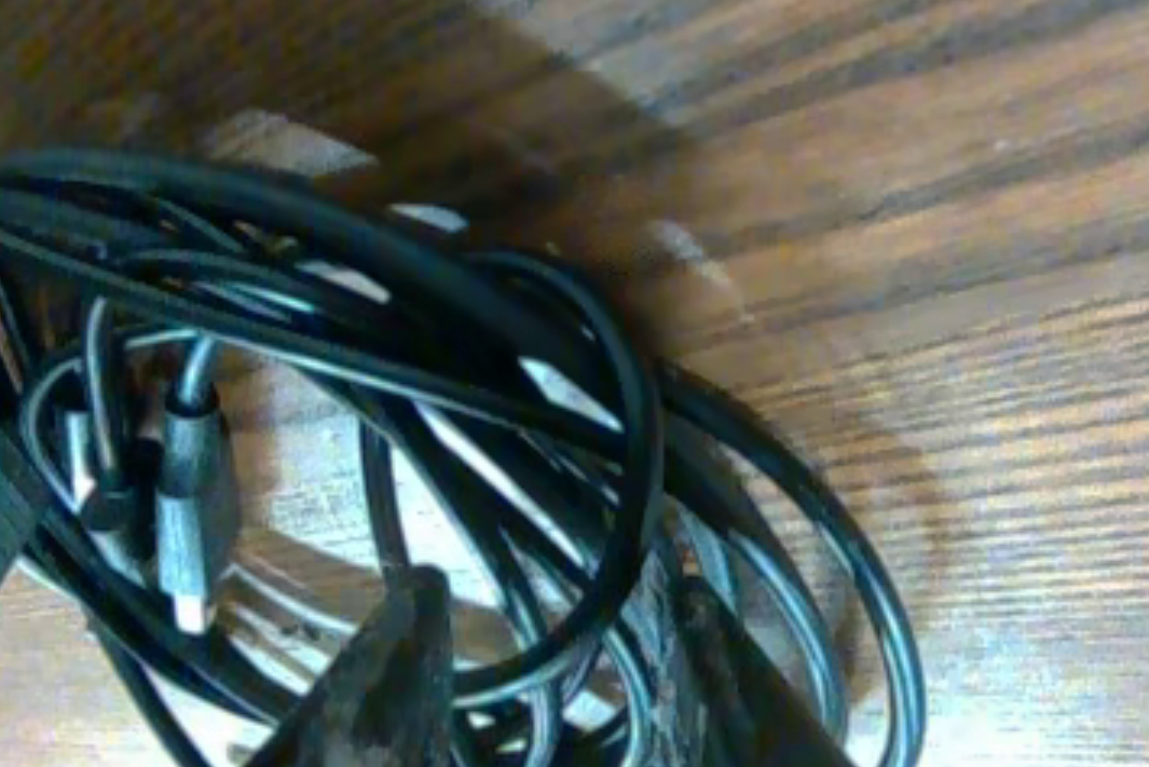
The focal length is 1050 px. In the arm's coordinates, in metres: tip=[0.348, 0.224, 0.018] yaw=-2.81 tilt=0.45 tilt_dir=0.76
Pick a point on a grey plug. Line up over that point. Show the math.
Grey plug: at (195, 480)
Going straight down, the gripper lands at: (597, 552)
Error right in the picture ≈ -0.062 m
Error up in the picture ≈ -0.026 m, after correcting for the viewing angle (in raw pixels, the point is above the landing spot)
Picture right, in the arm's axes = (cos(yaw), sin(yaw)) = (cos(-2.81), sin(-2.81)) = (-0.946, -0.326)
Picture up, in the arm's axes = (-sin(yaw), cos(yaw)) = (0.326, -0.946)
Move = error right × picture right + error up × picture up = -0.062 × (-0.946, -0.326) + (-0.026) × (0.326, -0.946) = (0.050, 0.045) m
Target = tip + move = (0.348, 0.224) + (0.050, 0.045) = (0.398, 0.269) m
Length of the move = √(0.050² + 0.045²) = 0.067 m
Lined up already (within 0.02 m)? 0.067 ≥ 0.02, so no
